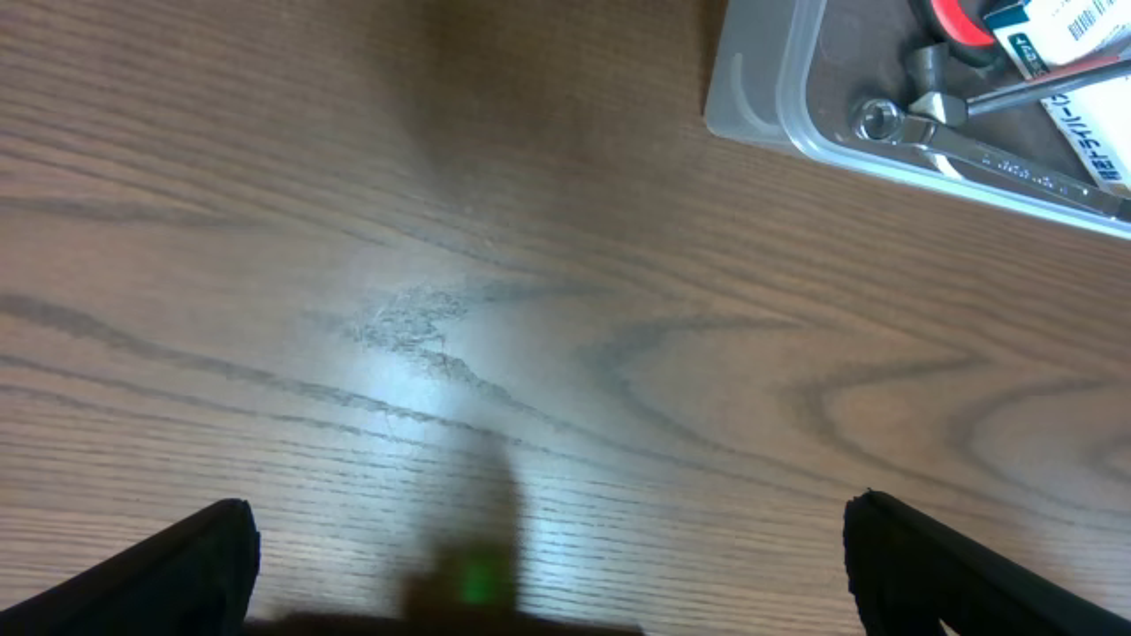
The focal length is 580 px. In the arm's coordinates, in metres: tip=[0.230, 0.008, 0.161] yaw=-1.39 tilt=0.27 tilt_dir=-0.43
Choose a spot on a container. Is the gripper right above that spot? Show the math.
Container: pixel (810, 52)
Where the gripper would land: (509, 303)
Error right in the image: about 0.080 m
Error up in the image: about 0.090 m
Image right, in the arm's axes = (cos(yaw), sin(yaw)) = (cos(-1.39), sin(-1.39)) = (0.180, -0.984)
Image up, in the arm's axes = (-sin(yaw), cos(yaw)) = (0.984, 0.180)
Move = error right * image right + error up * image up = 0.080 * (0.180, -0.984) + 0.090 * (0.984, 0.180) = (0.103, -0.063) m
Goal = tip + move = (0.230, 0.008) + (0.103, -0.063) = (0.333, -0.055) m
Distance to move = sqrt(0.103^2 + (-0.063)^2) = 0.121 m
Lined up (within 0.02 m)? 0.121 >= 0.02, so no
